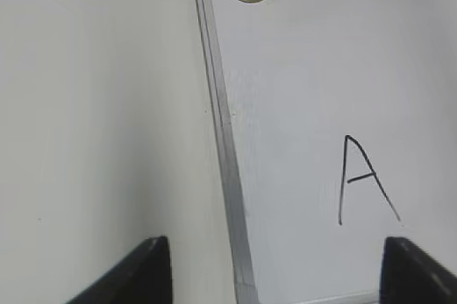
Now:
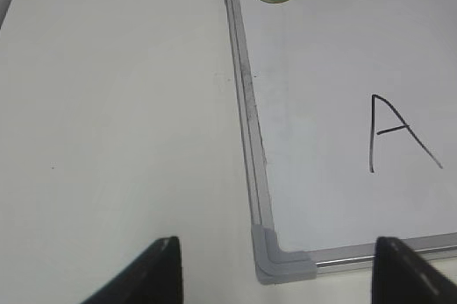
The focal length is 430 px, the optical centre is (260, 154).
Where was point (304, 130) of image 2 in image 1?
[281, 177]
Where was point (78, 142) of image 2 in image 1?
[61, 188]
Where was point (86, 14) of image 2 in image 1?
[37, 6]
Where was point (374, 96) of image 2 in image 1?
[347, 137]
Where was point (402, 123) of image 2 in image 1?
[370, 171]
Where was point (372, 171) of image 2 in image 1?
[340, 223]
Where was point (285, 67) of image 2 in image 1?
[262, 95]
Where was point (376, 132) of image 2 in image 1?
[347, 180]
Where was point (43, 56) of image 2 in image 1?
[0, 70]
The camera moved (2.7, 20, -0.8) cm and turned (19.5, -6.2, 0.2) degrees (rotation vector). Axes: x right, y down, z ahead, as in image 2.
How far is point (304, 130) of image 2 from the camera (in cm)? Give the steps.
Same point in image 1: (281, 177)
Lens distortion: small
Corrected for the turn = (281, 177) rotated by (-19.5, 6.2, -0.2) degrees = (333, 334)
Parallax in y = 334 - 130 = 204 px
Pixels from centre = 334 - 154 = 180 px
Depth = (focal length * move down - pixels from centre * move ahead) / parallax = (430 * 20 - 180 * (-0.8)) / 204 = (8600 - (-144)) / 204 = 8744 / 204 = 42.9 cm
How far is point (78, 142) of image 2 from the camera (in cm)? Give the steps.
Same point in image 1: (61, 188)
Lens distortion: small
Corrected for the turn = (61, 188) rotated by (-19.5, 6.2, -0.2) degrees = (101, 341)
Parallax in y = 341 - 142 = 199 px
Pixels from centre = 341 - 154 = 187 px
Depth = (focal length * move down - pixels from centre * move ahead) / parallax = (430 * 20 - 187 * (-0.8)) / 199 = (8600 - (-149.6)) / 199 = 8749.6 / 199 = 44.0 cm
